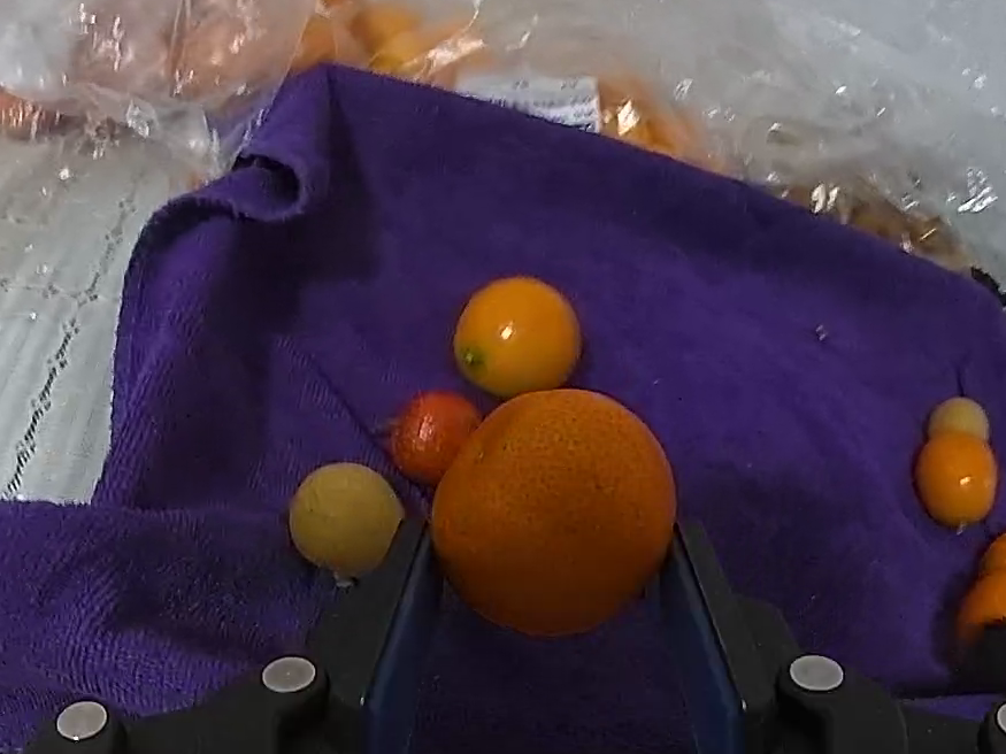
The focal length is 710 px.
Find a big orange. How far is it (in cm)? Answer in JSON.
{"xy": [558, 504], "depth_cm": 10.0}
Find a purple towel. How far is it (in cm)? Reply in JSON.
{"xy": [788, 353], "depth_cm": 26.2}
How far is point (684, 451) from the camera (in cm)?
21.0
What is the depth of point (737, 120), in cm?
27.8
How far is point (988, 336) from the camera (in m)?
0.296
